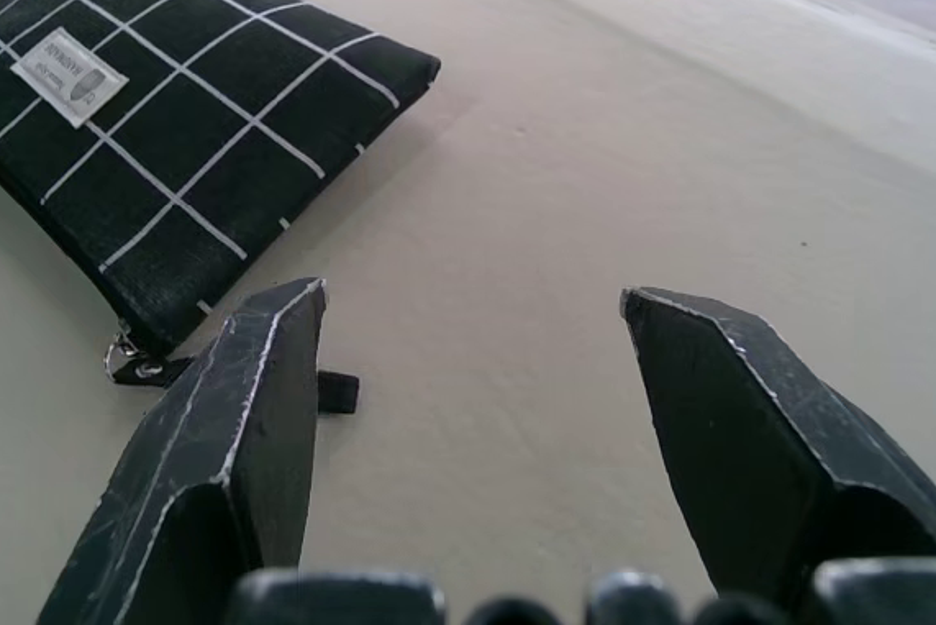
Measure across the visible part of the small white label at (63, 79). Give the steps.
Actual span ≈ 2.3 cm
Edge pixels: (46, 99), (89, 52)
Apparent span = √((89 - 46)² + (99 - 52)²) = 64 px
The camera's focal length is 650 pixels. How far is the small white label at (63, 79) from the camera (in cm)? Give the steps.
Distance from the camera = focal length · actual span / apparent span = 650 · 2.3 / 64 = 23.4 cm
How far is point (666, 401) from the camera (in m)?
0.09
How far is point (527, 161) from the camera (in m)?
0.19
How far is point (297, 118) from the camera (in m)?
0.20
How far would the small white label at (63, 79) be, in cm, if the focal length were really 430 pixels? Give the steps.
Distance from the camera = focal length · actual span / apparent span = 430 · 2.3 / 64 = 15.5 cm
